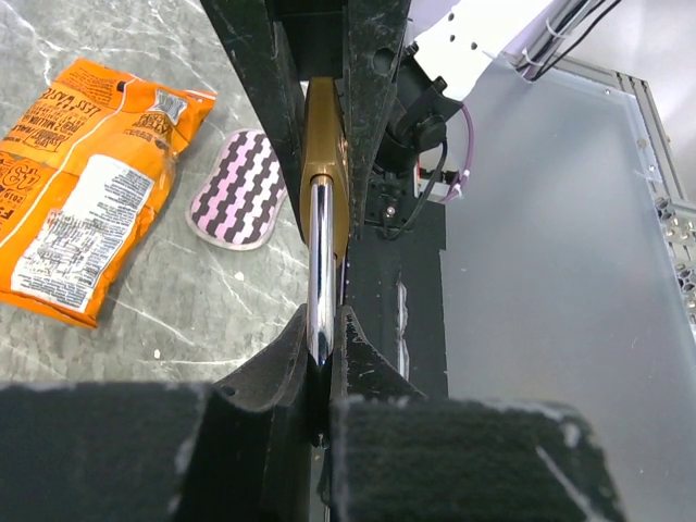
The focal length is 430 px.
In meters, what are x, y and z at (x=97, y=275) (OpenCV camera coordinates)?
(-0.215, 0.010, 0.365)

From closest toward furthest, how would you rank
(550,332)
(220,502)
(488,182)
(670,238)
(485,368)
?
(220,502), (485,368), (550,332), (488,182), (670,238)

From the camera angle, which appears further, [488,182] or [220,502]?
[488,182]

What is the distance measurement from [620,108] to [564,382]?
547mm

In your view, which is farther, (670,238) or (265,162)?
(670,238)

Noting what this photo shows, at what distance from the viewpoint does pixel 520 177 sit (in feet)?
1.99

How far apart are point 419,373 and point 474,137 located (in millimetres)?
358

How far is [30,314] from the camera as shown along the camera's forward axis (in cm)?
37.1

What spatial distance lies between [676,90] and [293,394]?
3.594 feet

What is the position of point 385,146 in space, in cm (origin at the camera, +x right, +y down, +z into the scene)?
(4.5, -13.7, 49.7)

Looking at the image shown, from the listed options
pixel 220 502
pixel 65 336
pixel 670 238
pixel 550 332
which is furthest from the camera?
pixel 670 238

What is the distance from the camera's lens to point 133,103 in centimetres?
45.1

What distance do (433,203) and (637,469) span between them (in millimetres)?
383

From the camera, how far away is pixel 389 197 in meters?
0.52

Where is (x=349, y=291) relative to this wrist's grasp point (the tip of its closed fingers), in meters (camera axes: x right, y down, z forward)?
(0.009, 0.013, 0.314)

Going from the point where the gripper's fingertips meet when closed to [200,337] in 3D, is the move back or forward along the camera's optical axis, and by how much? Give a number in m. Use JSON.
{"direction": "forward", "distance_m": 0.254}

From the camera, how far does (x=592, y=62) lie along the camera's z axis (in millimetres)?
793

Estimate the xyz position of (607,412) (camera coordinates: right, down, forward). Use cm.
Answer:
(30.5, 17.4, 49.3)

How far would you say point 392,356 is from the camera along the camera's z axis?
445mm

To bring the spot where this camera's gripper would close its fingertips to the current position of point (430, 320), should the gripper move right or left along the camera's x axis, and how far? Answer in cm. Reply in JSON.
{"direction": "right", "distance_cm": 9.9}

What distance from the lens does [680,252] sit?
0.64m

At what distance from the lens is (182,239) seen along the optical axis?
1.431 feet

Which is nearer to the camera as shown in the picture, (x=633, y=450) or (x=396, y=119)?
(x=396, y=119)

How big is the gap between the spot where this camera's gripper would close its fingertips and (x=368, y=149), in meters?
0.07

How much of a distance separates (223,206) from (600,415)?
0.49 meters

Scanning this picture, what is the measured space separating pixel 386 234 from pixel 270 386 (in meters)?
0.43

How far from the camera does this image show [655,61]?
0.80 m
